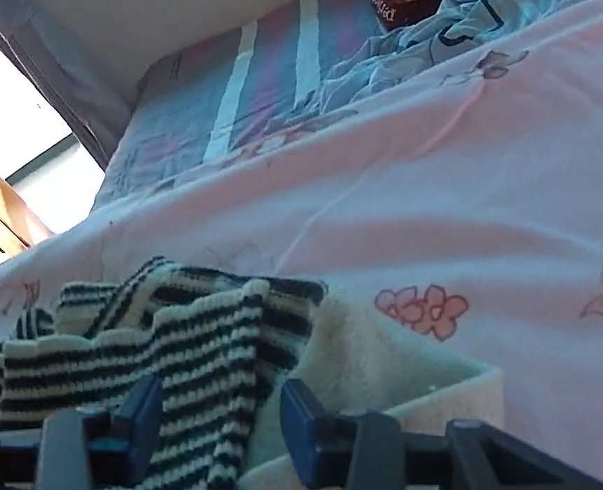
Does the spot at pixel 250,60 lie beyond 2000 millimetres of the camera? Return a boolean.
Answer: false
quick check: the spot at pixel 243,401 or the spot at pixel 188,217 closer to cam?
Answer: the spot at pixel 243,401
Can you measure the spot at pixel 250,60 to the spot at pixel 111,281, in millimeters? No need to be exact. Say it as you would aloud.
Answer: one thousand one hundred fifty-three millimetres
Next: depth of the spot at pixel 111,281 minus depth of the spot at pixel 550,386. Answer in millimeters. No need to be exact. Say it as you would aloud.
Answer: one hundred sixty-four millimetres
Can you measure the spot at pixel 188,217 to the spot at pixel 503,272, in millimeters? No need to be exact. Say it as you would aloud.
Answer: one hundred eighty-six millimetres
